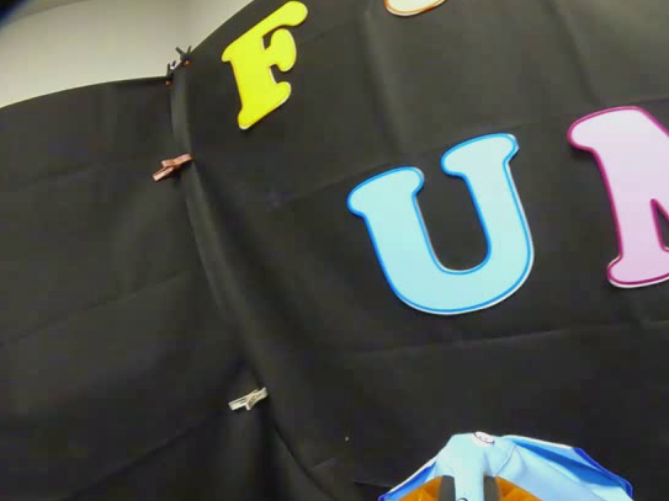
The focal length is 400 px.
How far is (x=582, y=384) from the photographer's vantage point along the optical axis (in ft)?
1.775

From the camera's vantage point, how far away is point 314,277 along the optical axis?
84.1 cm

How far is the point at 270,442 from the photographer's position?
947mm

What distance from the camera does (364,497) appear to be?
0.950 metres

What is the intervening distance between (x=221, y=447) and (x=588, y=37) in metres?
1.178

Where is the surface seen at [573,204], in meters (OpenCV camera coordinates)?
(0.339, -0.089, 0.515)

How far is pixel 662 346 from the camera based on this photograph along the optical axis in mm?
450

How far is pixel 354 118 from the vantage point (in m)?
0.714

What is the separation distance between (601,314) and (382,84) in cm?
58.3

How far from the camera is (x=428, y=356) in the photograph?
0.714 meters

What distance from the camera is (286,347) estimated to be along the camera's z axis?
0.947 m

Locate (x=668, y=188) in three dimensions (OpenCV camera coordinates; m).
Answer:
(0.444, -0.125, 0.417)

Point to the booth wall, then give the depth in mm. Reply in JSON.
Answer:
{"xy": [165, 351], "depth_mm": 840}

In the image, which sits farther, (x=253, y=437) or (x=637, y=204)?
(x=253, y=437)

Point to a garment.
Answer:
[535,473]

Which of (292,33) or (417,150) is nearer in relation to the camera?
(417,150)

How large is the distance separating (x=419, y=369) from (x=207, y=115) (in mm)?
876

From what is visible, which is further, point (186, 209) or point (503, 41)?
point (186, 209)

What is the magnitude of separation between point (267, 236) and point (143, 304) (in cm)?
33.6
